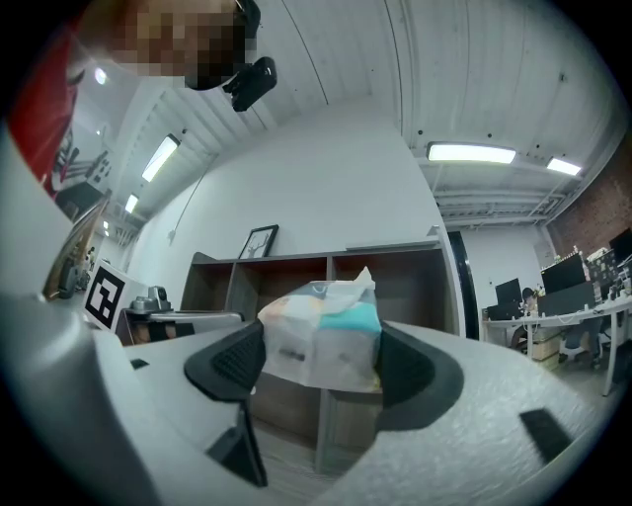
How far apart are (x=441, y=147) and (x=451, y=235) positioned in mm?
2291

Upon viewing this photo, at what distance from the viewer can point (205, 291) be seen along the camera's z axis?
23.15 inches

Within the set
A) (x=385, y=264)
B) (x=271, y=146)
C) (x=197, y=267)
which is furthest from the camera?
(x=271, y=146)

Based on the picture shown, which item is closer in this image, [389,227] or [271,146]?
[389,227]

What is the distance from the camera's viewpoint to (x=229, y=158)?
4.490 ft

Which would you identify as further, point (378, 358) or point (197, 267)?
point (197, 267)

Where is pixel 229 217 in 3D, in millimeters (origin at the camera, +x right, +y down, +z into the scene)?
(-537, -197, 827)

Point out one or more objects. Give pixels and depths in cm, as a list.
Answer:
- pack [321, 340]: 7.1 cm

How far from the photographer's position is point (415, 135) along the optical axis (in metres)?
1.289

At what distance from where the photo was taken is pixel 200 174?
1618 mm

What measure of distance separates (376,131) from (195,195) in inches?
71.79

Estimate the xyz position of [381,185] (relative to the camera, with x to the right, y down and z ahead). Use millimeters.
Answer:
(259, -261, 546)

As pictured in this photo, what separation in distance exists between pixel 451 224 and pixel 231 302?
387.6 centimetres

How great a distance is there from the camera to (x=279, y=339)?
0.259 feet

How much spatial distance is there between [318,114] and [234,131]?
1.146 m

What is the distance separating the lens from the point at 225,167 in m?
1.281

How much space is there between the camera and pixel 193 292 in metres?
0.532

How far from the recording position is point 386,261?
0.355 metres
